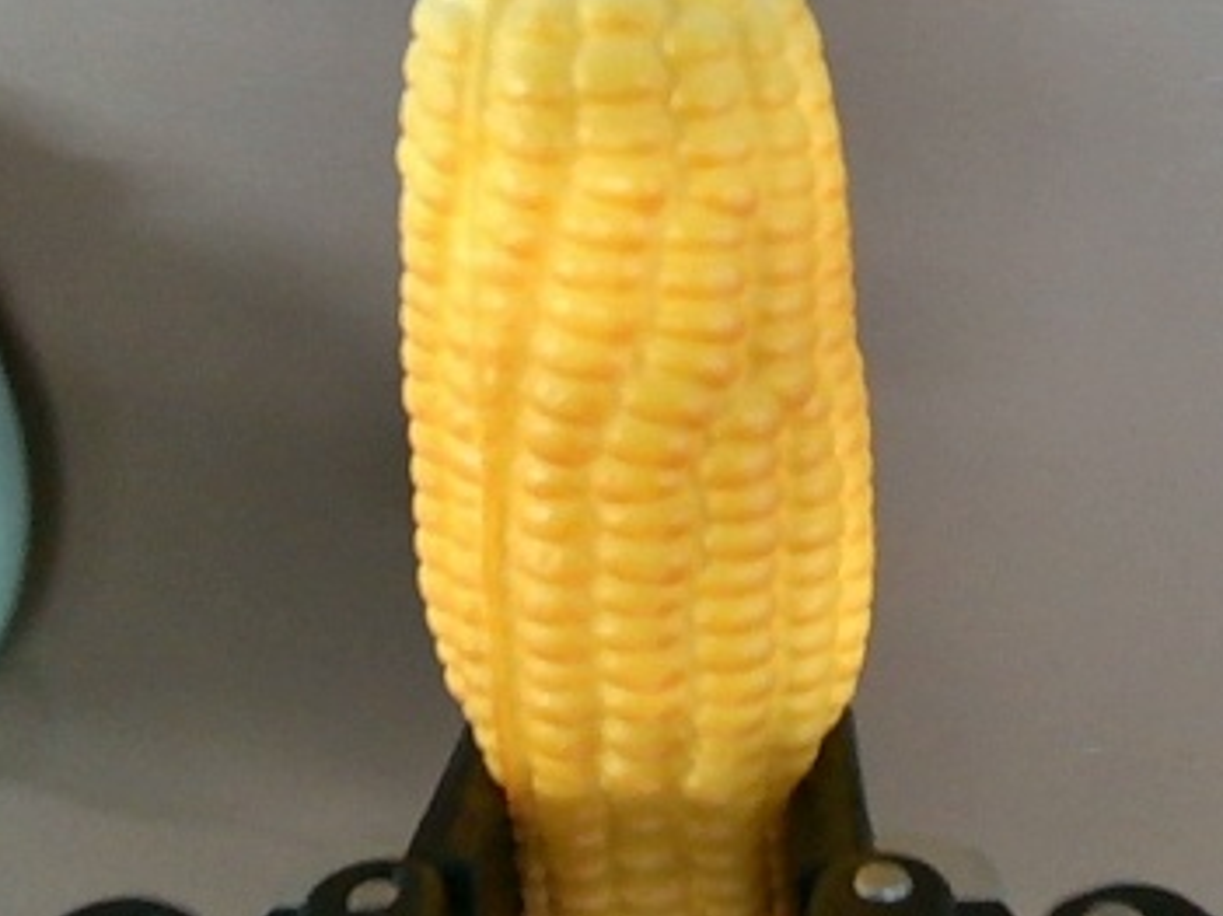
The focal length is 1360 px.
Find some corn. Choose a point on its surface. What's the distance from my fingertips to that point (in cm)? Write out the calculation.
Where the fingertips would meet: pixel (663, 770), depth ~ 16.4 cm
Corn: pixel (630, 358), depth ~ 11.5 cm
Forward = object depth - fingertip depth = 11.5 - 16.4 = -4.9 cm
Right of the fingertips ~ 0.0 cm
Down from the fingertips ~ -5.3 cm
Total distance = sqrt(forward**2 + right**2 + down**2) = sqrt((-4.9)**2 + 0.0**2 + (-5.3)**2) = 7.2 cm
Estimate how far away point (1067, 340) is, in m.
0.351
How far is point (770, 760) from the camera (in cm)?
13.1
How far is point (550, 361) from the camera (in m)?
0.115
